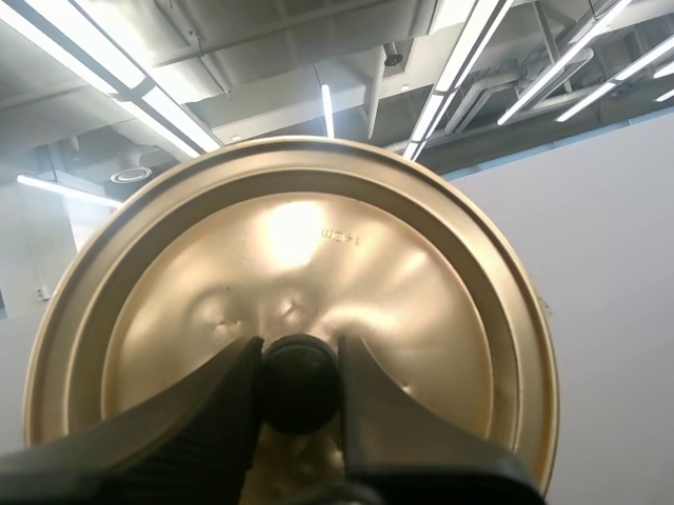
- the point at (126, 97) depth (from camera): 2.0 metres
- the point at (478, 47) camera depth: 2.5 metres
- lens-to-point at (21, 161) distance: 3.3 metres
